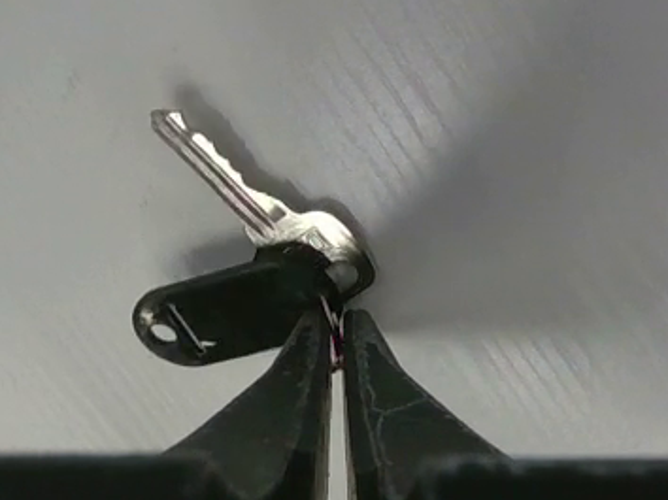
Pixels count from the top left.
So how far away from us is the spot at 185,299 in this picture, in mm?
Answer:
154 mm
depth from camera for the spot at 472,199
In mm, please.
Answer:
131 mm
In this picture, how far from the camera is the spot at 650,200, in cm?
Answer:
11.8 cm
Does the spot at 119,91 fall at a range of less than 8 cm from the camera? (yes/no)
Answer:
no
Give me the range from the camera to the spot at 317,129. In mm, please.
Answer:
137 mm
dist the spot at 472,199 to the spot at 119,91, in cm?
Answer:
7.6 cm
